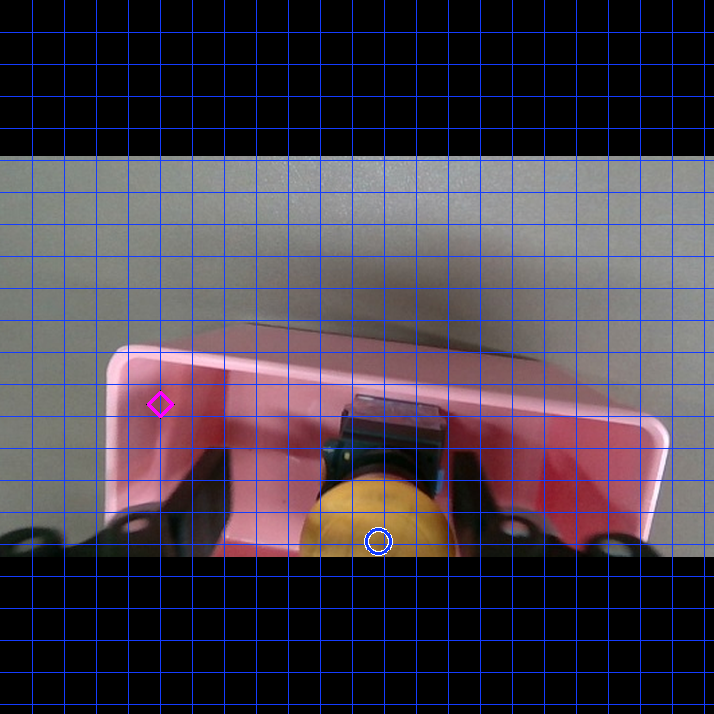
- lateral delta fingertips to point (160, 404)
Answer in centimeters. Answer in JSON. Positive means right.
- {"right_cm": -5.5}
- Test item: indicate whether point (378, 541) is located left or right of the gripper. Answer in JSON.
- {"value": "right"}
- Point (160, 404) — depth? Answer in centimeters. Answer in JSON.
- {"value_cm": 15.6}
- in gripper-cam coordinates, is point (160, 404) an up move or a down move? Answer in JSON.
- {"value": "up"}
